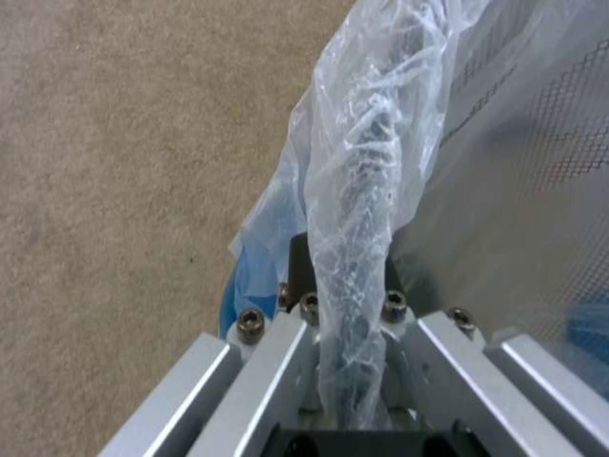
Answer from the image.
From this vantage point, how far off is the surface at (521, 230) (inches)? 8.2 inches.
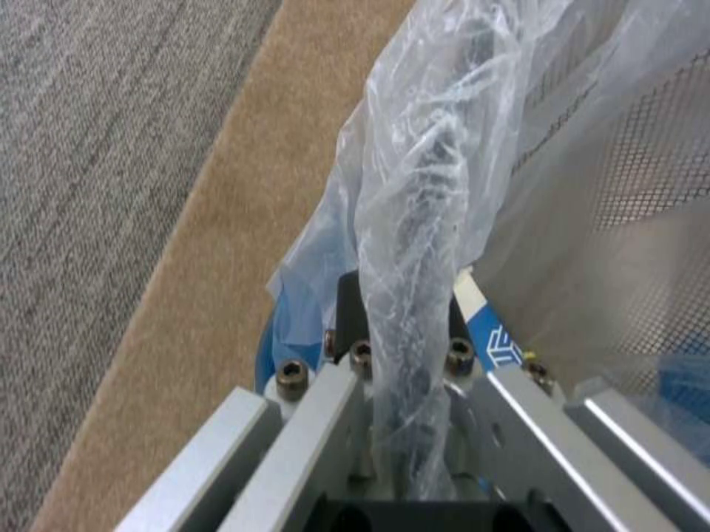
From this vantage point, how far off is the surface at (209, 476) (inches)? 2.6 inches.
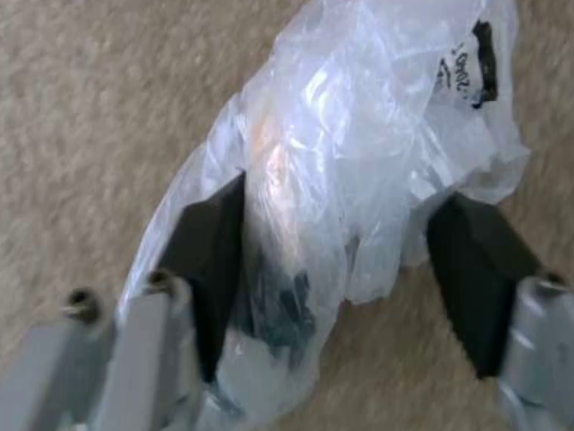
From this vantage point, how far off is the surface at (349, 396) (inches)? 5.0 inches.
